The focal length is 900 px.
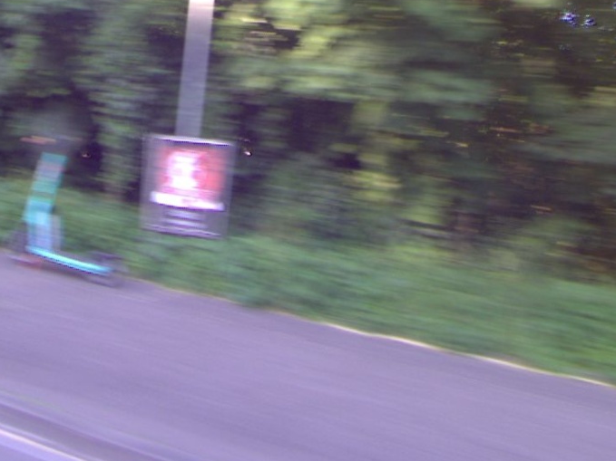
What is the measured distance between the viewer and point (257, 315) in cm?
740

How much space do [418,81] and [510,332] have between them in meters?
2.16

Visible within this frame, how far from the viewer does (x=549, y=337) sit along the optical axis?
23.9 ft

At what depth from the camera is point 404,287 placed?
25.5ft

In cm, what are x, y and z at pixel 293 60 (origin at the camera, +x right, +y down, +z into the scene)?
(-16, -160, 872)

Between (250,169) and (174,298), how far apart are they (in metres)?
2.66

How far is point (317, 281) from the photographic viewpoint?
751cm

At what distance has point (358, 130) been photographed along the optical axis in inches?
346

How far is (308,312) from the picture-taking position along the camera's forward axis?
7.60 meters

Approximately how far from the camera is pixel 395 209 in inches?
378

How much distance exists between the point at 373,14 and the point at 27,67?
13.4 feet

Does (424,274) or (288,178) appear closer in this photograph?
(424,274)

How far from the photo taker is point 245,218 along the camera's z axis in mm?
9914

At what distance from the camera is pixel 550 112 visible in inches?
332

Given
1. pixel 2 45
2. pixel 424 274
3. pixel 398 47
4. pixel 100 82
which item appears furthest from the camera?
pixel 2 45

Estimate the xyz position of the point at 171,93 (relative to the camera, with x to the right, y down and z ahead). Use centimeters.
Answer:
(-151, -144, 966)

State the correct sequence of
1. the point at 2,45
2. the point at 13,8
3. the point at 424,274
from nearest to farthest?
the point at 424,274 → the point at 13,8 → the point at 2,45

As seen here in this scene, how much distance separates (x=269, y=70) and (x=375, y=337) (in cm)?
262

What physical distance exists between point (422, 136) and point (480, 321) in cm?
229

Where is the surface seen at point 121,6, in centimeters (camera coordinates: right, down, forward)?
(-174, -201, 809)

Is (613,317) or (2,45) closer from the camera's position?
(613,317)

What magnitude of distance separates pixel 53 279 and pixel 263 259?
1865 millimetres

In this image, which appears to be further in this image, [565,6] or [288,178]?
[288,178]
